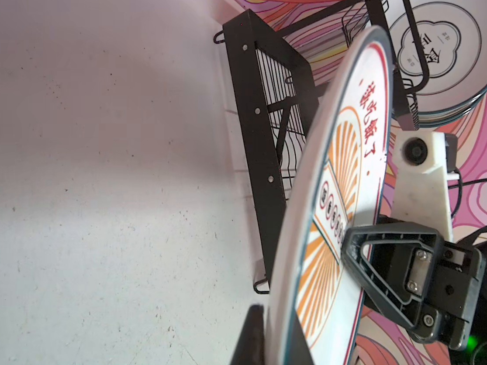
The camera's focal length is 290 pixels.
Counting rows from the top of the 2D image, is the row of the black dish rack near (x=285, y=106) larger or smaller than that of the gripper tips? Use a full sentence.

The row number is smaller for the black dish rack near (x=285, y=106).

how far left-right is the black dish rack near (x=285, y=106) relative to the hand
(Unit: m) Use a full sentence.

To be in line with the black dish rack near (x=285, y=106), the fingertips should slide 0.024 meters to the right.

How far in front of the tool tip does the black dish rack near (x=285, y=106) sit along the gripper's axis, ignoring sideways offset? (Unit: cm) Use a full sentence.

To be level with the black dish rack near (x=285, y=106), the gripper must still advance 33.4 centimeters.

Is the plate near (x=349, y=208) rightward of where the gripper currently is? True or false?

true

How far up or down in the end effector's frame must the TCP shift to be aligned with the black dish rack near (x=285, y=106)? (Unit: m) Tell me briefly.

The gripper should go 0.037 meters down.

